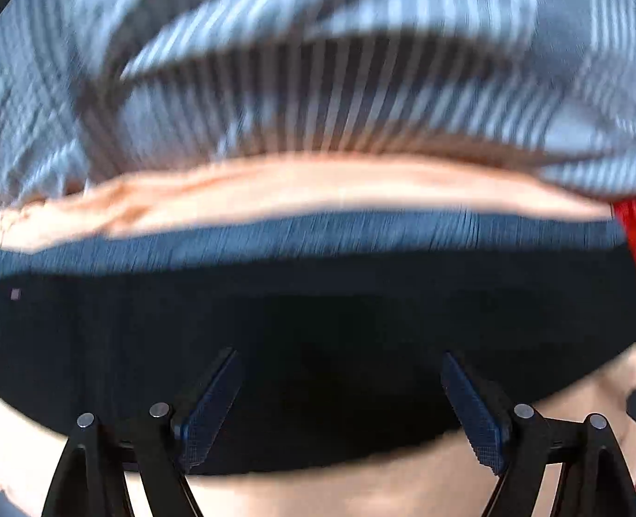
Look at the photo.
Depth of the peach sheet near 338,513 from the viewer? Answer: Around 5.6in.
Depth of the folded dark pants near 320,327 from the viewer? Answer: Around 7.3in.
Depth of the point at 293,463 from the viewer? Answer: Around 6.1in.
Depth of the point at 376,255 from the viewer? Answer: Around 8.0in.
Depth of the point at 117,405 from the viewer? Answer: Around 6.5in.
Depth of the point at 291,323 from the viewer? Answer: Around 7.4in.
